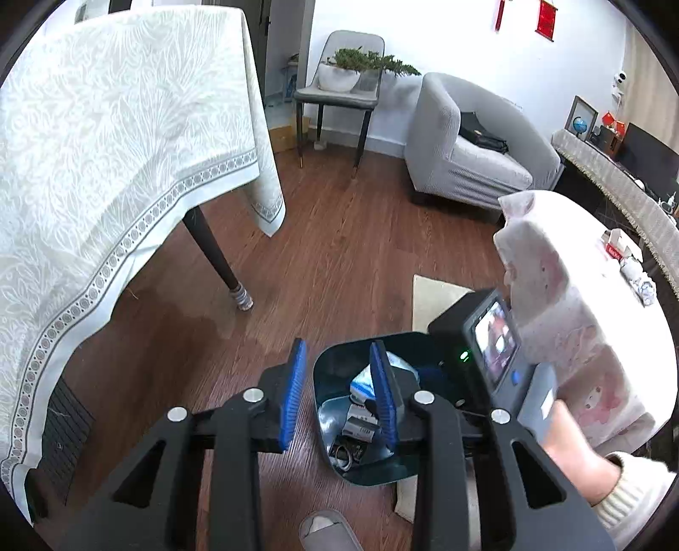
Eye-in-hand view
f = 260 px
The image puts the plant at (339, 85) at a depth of 1047 millimeters.
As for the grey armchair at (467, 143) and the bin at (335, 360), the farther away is the grey armchair.
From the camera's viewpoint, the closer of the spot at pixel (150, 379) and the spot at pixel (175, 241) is the spot at pixel (150, 379).
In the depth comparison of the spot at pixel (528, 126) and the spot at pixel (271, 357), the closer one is the spot at pixel (271, 357).
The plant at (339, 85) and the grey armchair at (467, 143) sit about 689 millimeters from each other.
